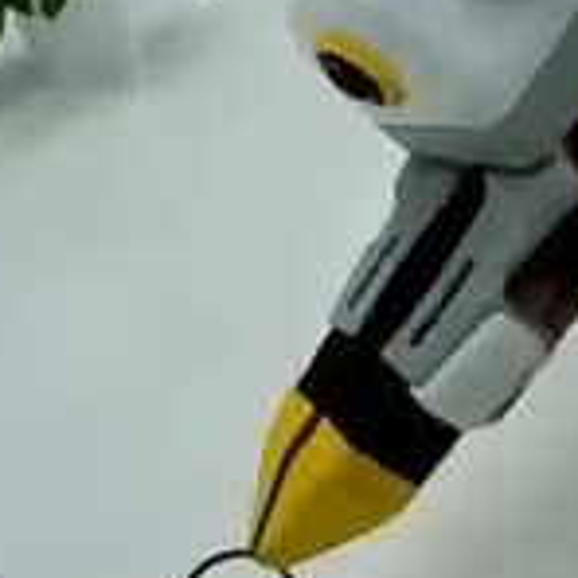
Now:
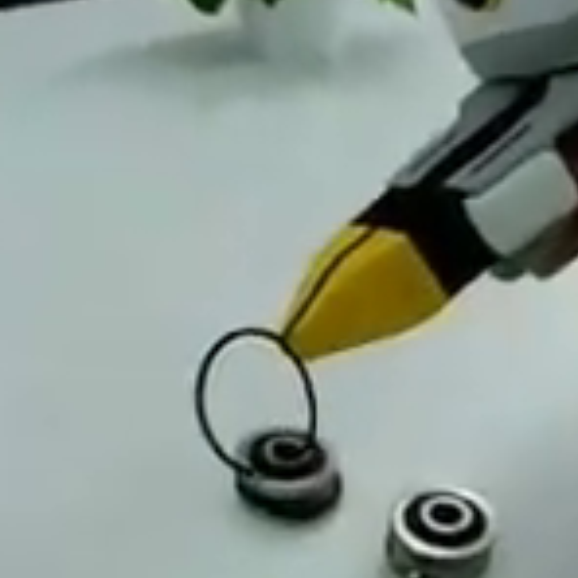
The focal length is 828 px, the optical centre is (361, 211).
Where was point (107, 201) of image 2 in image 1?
out of view
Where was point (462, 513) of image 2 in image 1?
out of view
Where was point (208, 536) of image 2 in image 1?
out of view
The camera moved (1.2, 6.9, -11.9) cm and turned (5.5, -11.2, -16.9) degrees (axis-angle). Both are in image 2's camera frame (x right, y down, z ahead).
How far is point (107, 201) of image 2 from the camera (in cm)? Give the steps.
In image 1: out of view, so can't triangulate
Depth by eye ≈ 59.1 cm
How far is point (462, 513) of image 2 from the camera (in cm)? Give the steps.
In image 1: out of view, so can't triangulate
Depth by eye ≈ 29.7 cm
